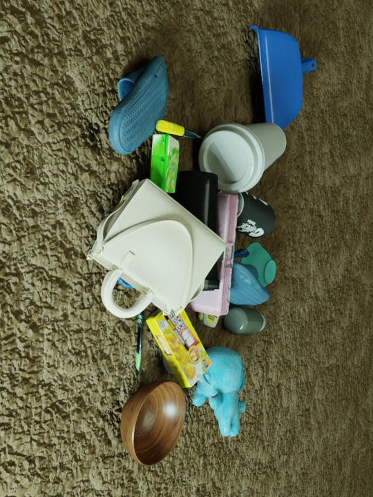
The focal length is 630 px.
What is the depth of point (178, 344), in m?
1.153
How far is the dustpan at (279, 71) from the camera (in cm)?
140.9
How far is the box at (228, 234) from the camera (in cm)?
120.4
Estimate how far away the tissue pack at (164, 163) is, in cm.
106.1
